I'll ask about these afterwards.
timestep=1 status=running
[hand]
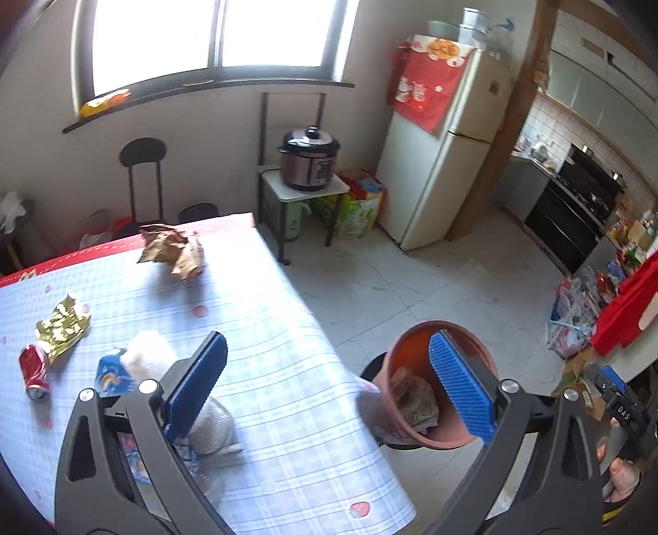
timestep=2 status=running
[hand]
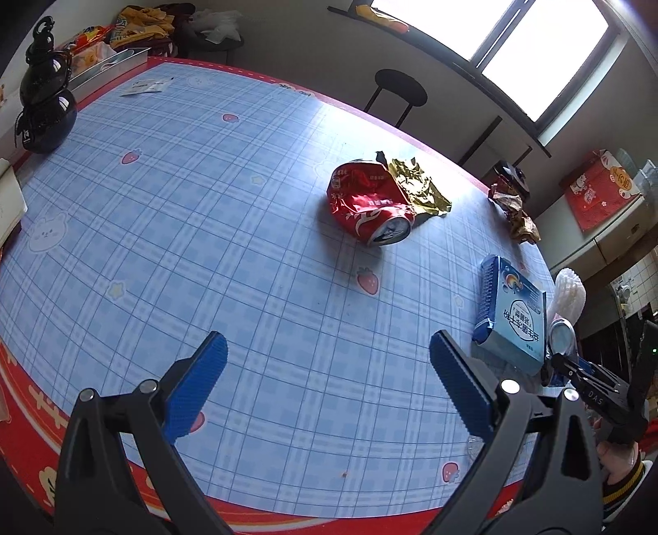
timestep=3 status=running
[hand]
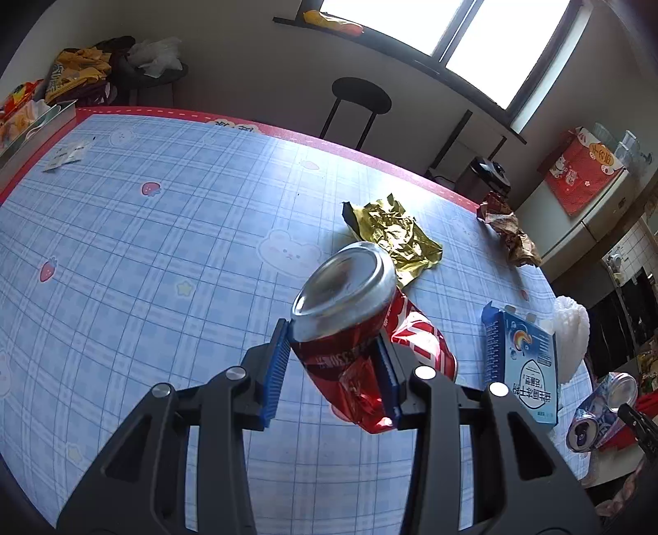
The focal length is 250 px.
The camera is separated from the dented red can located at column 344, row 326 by 89 millimeters.
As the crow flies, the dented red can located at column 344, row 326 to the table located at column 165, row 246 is 207 millimeters.
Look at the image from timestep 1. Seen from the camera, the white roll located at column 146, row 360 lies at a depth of 202 millimeters.
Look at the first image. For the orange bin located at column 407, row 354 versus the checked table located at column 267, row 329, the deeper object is the orange bin.
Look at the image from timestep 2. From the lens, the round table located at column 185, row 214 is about 220 millimeters away.
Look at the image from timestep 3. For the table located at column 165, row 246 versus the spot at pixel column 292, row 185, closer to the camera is the table located at column 165, row 246.
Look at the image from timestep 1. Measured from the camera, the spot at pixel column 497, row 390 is 62 millimeters away.
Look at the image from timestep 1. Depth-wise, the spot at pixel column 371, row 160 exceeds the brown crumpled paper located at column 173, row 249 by 1375 millimeters.
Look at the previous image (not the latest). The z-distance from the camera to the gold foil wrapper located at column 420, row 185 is 379 millimeters.
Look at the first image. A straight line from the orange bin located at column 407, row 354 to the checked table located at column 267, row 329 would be 306 millimeters long.
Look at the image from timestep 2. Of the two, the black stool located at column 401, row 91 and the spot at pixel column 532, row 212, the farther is the spot at pixel column 532, row 212.
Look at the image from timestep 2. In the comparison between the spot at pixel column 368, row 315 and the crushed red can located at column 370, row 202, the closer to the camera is the spot at pixel column 368, row 315.
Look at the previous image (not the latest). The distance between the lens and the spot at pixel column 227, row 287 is 203 millimeters.
